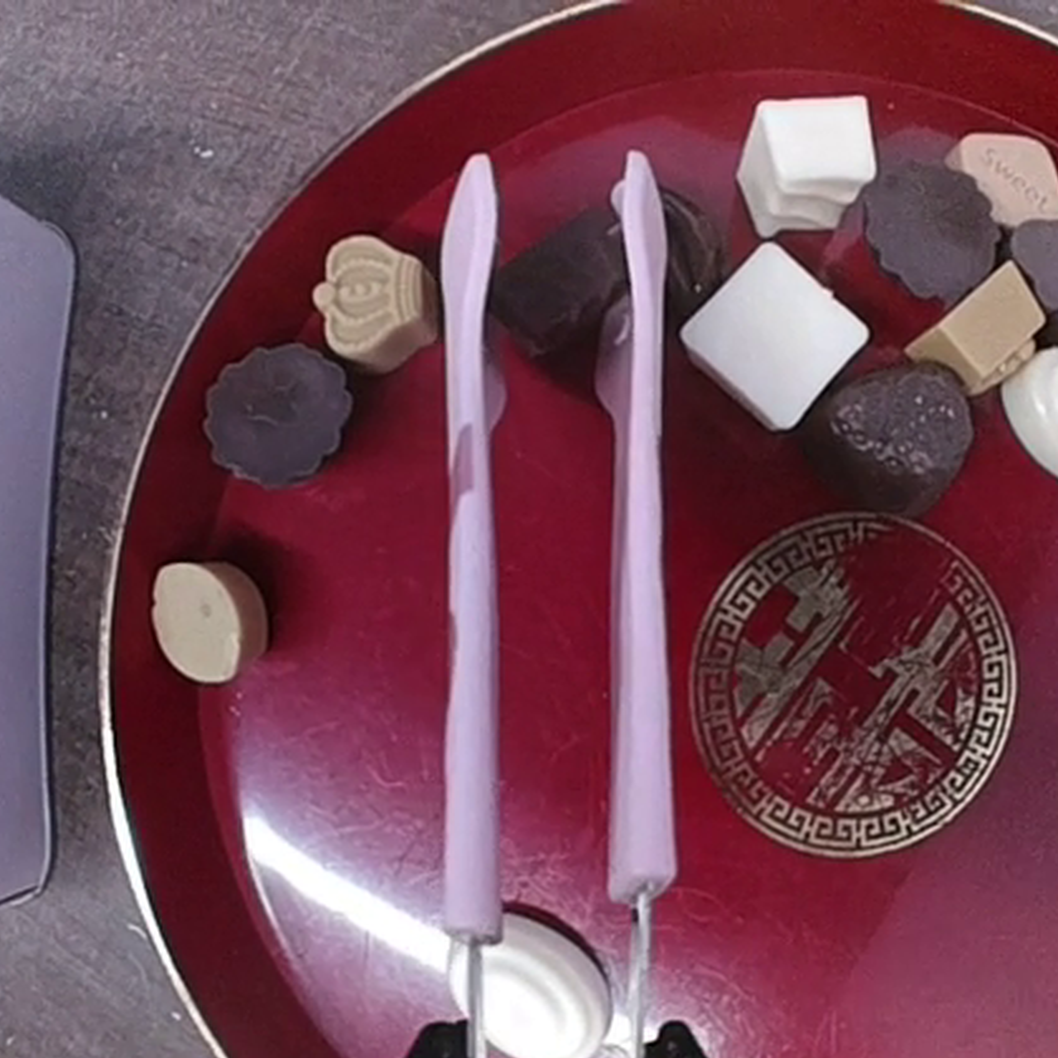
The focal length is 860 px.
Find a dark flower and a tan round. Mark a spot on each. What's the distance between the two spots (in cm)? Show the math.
Dark flower: pixel (281, 412), depth: about 15.9 cm
Tan round: pixel (208, 619), depth: about 16.0 cm
Gap in the image plane: about 4.3 cm
Depth gap = 16.0 - 15.9 = 0.1 cm
Distance = sqrt(gap in the image plane^2 + depth gap^2) = sqrt(4.3^2 + 0.1^2) = 4.3 cm
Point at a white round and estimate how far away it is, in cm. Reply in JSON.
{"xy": [536, 993], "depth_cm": 15.7}
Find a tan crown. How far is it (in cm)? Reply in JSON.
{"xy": [374, 304], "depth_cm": 16.0}
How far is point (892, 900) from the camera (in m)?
0.162
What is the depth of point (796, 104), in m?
0.132
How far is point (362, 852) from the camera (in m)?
0.173
